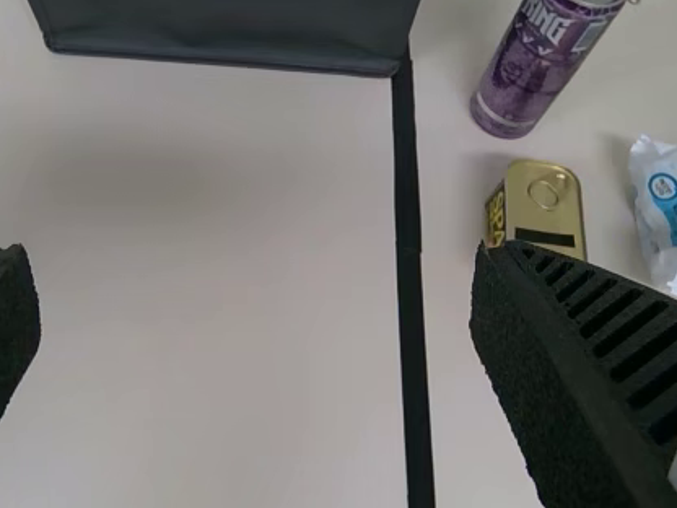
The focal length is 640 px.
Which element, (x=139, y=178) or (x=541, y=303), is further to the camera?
(x=139, y=178)

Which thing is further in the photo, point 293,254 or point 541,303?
point 293,254

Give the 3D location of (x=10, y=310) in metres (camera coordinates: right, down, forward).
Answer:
(-0.053, 0.009, 0.100)

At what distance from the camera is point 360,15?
477 mm

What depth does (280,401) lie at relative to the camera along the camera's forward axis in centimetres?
42.5

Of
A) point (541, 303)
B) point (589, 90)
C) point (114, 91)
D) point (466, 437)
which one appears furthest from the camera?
point (589, 90)

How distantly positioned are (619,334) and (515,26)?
399mm

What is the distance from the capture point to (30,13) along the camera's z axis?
1.695 ft

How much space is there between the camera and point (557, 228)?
45.0 centimetres

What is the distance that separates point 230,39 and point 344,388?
0.936 ft

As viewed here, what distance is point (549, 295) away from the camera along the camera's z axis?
9.8 cm

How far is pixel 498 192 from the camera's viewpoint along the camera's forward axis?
465mm

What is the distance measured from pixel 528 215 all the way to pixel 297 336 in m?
0.180

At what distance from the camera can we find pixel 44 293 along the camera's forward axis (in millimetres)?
430

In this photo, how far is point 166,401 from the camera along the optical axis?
1.362ft

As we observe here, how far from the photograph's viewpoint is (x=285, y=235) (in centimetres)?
47.0

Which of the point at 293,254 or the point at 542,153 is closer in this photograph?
the point at 293,254

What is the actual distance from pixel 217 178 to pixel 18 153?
0.152 meters

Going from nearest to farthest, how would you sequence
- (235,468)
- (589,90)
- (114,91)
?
(235,468), (114,91), (589,90)

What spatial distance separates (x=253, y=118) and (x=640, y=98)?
338 millimetres

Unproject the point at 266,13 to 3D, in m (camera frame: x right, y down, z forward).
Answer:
(-0.055, -0.183, 0.476)

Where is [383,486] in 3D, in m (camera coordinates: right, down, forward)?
(0.028, 0.146, 0.414)

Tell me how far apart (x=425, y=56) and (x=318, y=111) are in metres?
0.114
